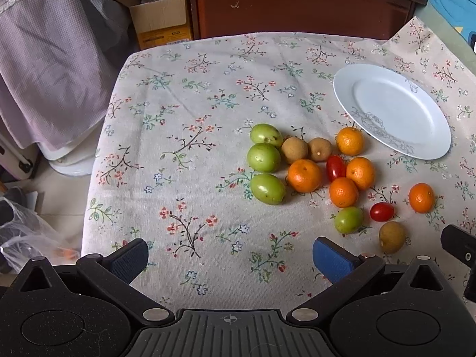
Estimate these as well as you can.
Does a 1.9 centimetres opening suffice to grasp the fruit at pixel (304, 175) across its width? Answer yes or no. No.
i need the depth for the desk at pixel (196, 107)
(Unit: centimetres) Maybe 31.5 centimetres.
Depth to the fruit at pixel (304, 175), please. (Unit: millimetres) Approximately 229 millimetres.
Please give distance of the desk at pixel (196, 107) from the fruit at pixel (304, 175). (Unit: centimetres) Straight line: 16.6 centimetres.
